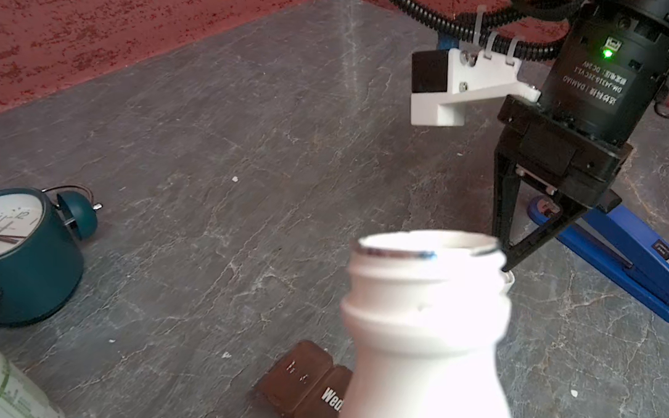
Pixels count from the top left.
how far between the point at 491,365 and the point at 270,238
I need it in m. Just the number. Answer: 0.323
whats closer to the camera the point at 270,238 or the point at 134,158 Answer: point at 270,238
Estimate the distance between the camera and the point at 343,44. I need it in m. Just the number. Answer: 0.654
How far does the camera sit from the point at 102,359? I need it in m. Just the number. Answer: 0.316
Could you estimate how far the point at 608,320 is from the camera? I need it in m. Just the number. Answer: 0.287
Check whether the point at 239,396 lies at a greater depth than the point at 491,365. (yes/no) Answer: Yes.
